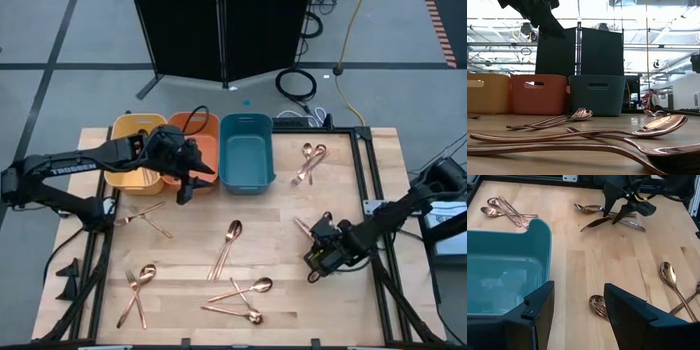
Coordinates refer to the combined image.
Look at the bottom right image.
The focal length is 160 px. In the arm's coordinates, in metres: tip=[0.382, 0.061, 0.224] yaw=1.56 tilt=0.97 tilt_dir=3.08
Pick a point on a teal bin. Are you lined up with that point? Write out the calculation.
Teal bin: at (469, 272)
Where the gripper would land if lowered vertically: (565, 345)
Error right in the image ~ -0.223 m
Error up in the image ~ 0.145 m
Image right, in the arm's axes = (cos(yaw), sin(yaw)) = (cos(1.56), sin(1.56)) = (0.011, 1.000)
Image up, in the arm's axes = (-sin(yaw), cos(yaw)) = (-1.000, 0.011)
Move = error right * image right + error up * image up = -0.223 * (0.011, 1.000) + 0.145 * (-1.000, 0.011) = (-0.147, -0.221) m
Goal = tip + move = (0.382, 0.061) + (-0.147, -0.221) = (0.235, -0.160) m
Distance to move = sqrt((-0.147)**2 + (-0.221)**2) = 0.265 m
Lined up (within 0.02 m)? 0.265 >= 0.02, so no
